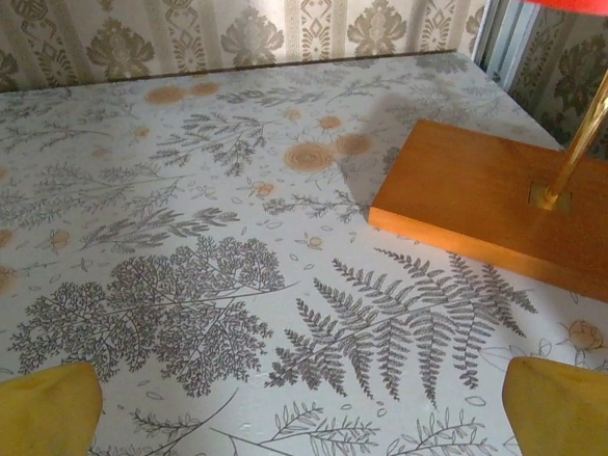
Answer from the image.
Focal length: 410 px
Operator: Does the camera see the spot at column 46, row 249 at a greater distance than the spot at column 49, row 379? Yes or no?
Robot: Yes.
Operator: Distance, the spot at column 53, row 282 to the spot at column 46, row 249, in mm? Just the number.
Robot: 31
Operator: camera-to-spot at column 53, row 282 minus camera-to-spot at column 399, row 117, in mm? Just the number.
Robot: -128
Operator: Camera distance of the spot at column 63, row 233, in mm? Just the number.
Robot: 277
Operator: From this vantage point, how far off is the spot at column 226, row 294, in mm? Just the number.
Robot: 242
